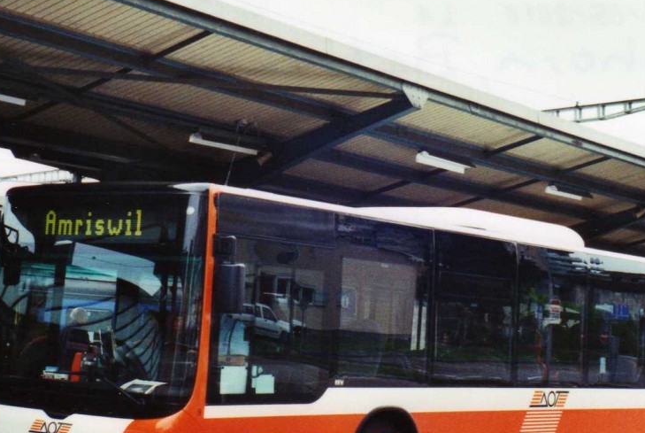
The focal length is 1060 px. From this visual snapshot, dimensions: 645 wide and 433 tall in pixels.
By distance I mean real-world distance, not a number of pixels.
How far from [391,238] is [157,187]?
98.3 inches

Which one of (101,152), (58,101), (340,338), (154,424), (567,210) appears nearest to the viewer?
(154,424)

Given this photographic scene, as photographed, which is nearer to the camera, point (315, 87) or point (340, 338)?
point (340, 338)

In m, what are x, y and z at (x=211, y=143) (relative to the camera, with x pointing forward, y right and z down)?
(14.47, -1.50, -0.99)

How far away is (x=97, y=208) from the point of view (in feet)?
27.2

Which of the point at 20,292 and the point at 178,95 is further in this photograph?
the point at 178,95

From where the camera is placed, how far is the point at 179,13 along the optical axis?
10486mm

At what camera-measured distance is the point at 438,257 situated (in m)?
10.2

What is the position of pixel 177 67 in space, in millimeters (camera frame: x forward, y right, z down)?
(12323, -1676, -1719)

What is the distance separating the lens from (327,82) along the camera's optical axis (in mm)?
13060

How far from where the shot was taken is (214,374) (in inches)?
312

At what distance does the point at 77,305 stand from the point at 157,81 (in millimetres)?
4900

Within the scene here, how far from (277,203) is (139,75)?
14.0 ft

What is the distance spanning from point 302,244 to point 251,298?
0.74 metres

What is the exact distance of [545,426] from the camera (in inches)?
438

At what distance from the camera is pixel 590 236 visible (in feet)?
70.7

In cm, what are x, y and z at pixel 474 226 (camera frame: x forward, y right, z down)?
(1071, 155, 10)

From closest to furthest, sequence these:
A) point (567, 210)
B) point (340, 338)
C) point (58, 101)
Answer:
point (340, 338) < point (58, 101) < point (567, 210)

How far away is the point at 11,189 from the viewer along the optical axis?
29.0 ft

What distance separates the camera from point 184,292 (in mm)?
7836

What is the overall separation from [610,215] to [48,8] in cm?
1357

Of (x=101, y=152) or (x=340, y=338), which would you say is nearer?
(x=340, y=338)

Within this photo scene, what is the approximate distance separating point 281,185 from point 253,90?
14.5 feet
